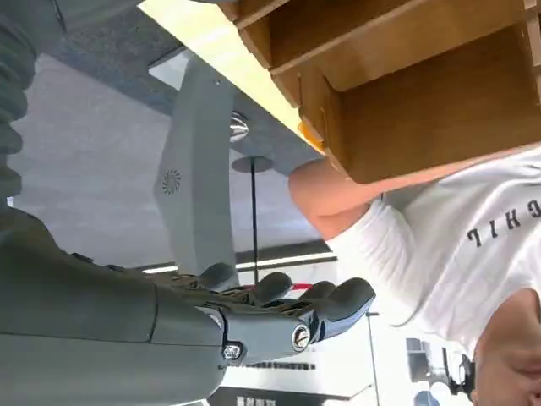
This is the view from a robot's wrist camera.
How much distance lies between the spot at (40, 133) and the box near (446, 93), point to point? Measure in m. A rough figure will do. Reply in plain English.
That's roughly 2.20 meters.
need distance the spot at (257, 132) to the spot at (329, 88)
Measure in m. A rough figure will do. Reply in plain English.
1.90 meters
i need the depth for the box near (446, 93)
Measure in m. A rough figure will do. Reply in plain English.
I'd estimate 0.20 meters.
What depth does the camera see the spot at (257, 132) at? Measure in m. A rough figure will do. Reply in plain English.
About 2.09 meters.
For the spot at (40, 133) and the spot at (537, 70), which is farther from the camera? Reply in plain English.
The spot at (40, 133) is deeper.
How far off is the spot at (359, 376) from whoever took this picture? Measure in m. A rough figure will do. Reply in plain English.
Its depth is about 5.20 meters.
